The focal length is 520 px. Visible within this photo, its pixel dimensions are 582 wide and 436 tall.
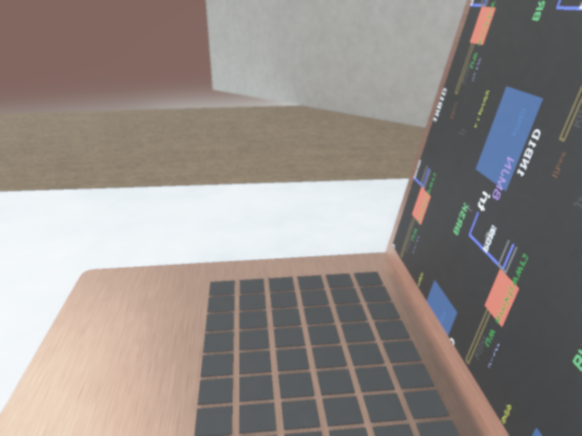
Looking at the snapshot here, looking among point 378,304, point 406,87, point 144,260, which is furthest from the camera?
point 406,87

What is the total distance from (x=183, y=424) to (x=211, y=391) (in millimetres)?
21

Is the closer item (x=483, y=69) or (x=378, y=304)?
(x=483, y=69)

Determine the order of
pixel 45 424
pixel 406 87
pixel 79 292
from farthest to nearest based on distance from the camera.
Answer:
pixel 406 87, pixel 79 292, pixel 45 424

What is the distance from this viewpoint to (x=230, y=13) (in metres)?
4.574

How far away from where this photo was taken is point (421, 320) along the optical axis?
11.64 inches

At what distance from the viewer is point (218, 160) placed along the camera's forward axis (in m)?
2.865

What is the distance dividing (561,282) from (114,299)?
0.249 metres

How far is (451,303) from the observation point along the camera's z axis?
0.269 metres

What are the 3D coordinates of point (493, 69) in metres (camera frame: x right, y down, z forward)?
(0.105, -0.077, 0.268)

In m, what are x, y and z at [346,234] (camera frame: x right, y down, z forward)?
(0.046, 0.014, 0.433)

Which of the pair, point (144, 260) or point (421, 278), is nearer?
point (421, 278)

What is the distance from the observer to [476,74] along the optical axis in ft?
0.933

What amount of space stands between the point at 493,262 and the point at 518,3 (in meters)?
0.128

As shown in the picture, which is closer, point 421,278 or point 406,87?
point 421,278

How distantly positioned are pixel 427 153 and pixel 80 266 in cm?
26.4

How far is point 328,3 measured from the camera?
376.9cm

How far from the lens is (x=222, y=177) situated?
2.589m

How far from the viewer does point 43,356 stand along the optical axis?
27.2 centimetres

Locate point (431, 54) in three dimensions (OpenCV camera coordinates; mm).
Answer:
(895, -1040, 3301)

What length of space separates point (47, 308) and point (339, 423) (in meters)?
0.214

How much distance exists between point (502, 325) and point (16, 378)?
245mm

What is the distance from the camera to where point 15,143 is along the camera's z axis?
3276 mm
